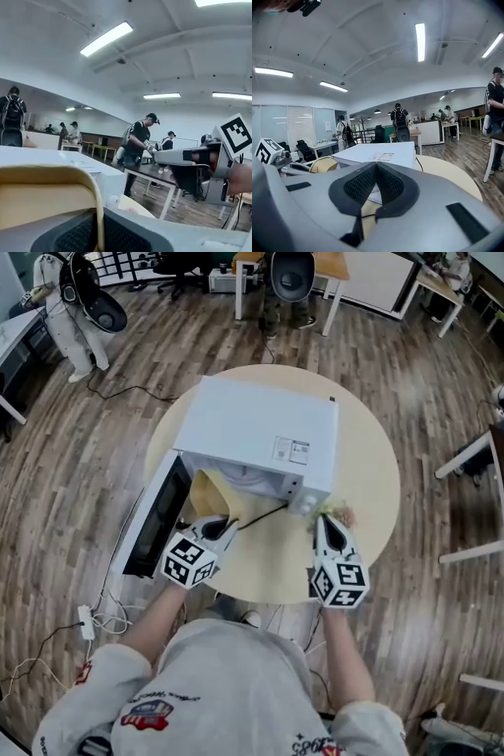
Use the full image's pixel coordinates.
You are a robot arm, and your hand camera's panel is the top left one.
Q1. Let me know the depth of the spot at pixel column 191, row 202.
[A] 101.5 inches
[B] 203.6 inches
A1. A

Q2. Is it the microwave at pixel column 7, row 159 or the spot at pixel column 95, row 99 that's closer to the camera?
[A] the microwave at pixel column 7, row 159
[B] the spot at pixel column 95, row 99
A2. A

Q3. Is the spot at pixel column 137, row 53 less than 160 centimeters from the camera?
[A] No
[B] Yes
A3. A

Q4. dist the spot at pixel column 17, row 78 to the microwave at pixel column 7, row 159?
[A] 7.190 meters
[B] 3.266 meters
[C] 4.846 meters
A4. B

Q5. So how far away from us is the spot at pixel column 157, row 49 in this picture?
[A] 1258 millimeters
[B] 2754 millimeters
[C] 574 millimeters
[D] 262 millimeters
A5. B

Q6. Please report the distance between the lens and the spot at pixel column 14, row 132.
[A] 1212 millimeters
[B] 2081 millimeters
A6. A

